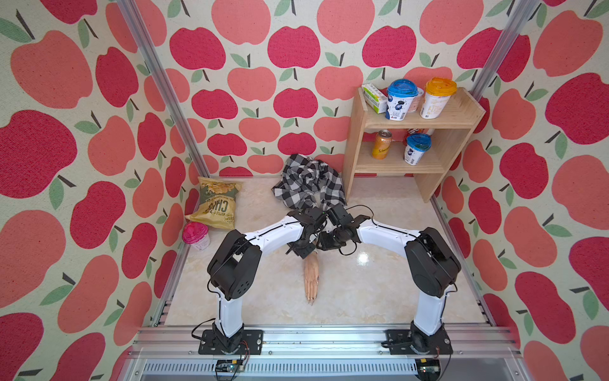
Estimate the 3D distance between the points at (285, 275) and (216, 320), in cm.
32.4
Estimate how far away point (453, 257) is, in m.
0.53
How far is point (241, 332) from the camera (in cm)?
68.0
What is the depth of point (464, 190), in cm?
99.1
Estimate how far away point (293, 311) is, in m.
0.82
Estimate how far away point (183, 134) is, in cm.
104.3
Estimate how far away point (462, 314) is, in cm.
81.6
